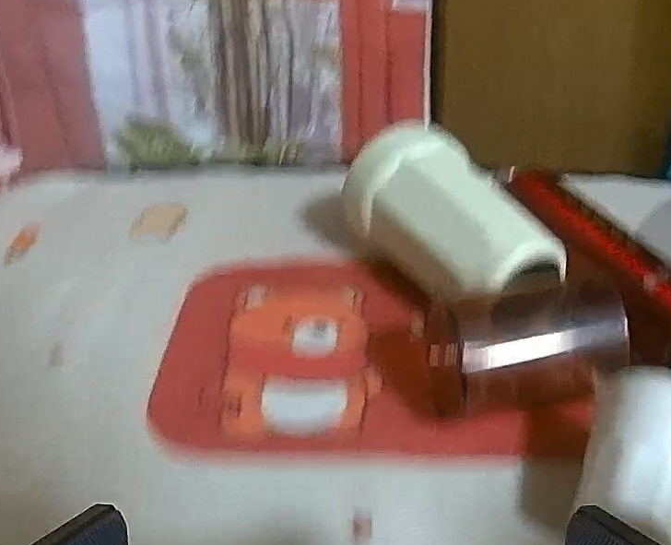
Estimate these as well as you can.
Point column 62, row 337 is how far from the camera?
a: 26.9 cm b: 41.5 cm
b
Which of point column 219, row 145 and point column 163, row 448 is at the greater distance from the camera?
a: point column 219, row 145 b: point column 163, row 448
a
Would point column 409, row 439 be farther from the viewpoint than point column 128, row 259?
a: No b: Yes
a
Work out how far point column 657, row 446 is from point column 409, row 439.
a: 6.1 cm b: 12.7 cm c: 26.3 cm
b
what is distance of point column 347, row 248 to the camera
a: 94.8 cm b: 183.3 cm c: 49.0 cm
c
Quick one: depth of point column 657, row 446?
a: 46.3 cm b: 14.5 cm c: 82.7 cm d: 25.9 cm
d
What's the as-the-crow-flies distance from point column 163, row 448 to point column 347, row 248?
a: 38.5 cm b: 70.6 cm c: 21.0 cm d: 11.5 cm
c
